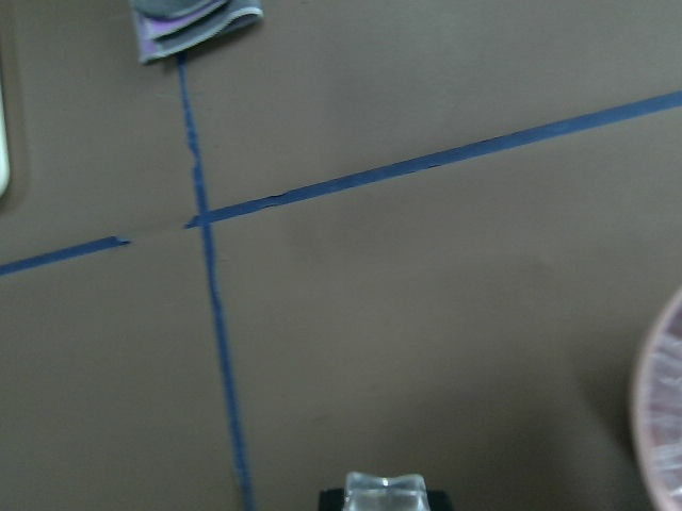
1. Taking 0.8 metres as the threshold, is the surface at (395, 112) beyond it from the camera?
no
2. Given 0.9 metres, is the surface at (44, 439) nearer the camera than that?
yes
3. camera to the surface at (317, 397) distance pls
0.37 metres
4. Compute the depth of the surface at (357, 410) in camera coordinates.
0.36 metres
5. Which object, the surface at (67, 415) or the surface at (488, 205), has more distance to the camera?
the surface at (67, 415)
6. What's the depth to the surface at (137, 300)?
0.42 metres
